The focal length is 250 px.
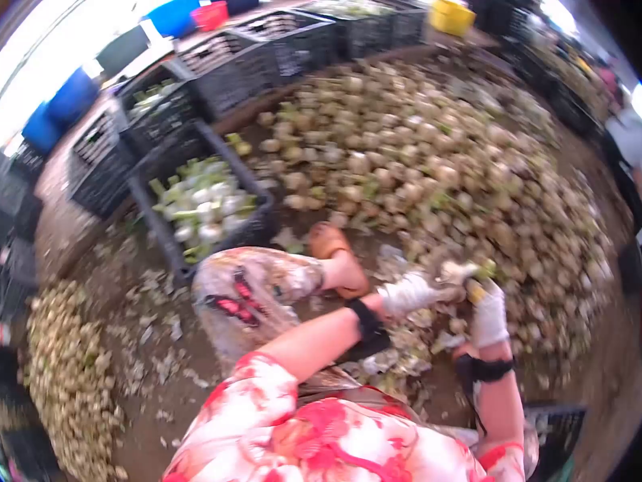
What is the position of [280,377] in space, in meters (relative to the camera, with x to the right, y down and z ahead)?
(-0.045, 0.158, 0.253)

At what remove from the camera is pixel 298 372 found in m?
0.31

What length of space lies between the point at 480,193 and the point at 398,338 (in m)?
0.46

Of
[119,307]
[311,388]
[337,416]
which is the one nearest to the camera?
[337,416]

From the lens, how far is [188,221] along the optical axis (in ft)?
2.24

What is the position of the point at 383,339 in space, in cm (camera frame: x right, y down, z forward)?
(10.0, 15.2, 35.6)

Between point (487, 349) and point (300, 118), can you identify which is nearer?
point (487, 349)

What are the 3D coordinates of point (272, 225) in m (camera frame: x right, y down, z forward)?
(-0.158, -0.050, 0.804)

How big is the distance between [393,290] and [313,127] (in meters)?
0.75

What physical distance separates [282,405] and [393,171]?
0.67 m

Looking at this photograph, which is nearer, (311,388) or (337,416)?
(337,416)

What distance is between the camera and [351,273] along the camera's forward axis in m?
0.64

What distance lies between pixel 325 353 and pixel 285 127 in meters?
0.83

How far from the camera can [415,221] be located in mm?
748

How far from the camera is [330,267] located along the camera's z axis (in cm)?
57.2

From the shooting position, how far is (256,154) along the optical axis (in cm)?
91.7

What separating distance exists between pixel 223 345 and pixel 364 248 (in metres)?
0.55

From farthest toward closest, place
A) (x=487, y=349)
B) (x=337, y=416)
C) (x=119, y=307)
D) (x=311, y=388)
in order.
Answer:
(x=119, y=307) > (x=311, y=388) > (x=487, y=349) > (x=337, y=416)

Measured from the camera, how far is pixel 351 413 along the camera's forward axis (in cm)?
21.4

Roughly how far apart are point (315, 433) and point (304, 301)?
1.808 ft

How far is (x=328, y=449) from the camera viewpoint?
160mm

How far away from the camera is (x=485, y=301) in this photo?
0.970 feet

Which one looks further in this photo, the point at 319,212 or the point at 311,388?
the point at 319,212
